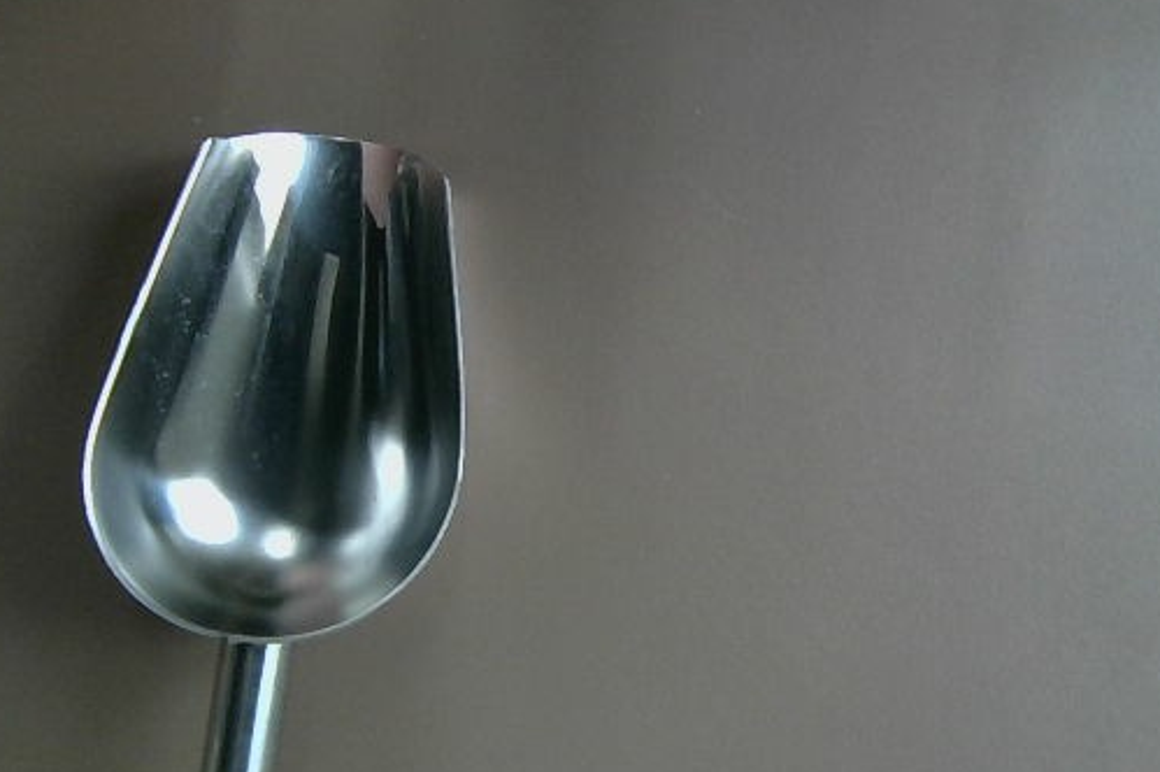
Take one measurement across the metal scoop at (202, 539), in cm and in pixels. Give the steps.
Actual size ≈ 8.1 cm
Opposite edges: (85, 497), (383, 604)
Apparent size = √((383 − 85)² + (604 − 497)²) = 317 px
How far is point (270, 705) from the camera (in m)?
0.283
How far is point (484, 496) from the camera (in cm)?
33.1
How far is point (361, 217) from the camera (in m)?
0.314
